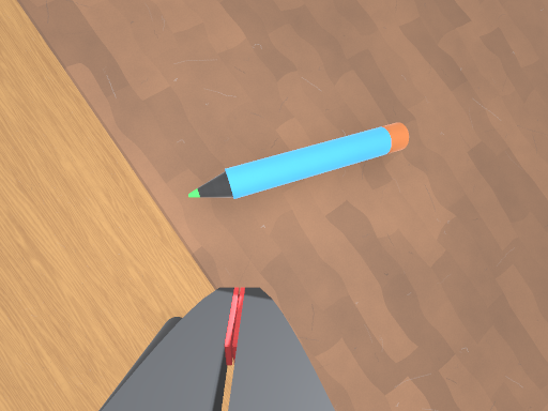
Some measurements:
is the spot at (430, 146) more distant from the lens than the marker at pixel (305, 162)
yes
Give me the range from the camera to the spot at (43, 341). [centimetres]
Close to 81.9 cm.
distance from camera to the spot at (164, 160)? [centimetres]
Close to 14.7 cm.
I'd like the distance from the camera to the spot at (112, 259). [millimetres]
Roughly 877 mm from the viewpoint.
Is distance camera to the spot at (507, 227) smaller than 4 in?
no
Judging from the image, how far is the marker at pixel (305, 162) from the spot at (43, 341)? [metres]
Straight line: 1.147 m.
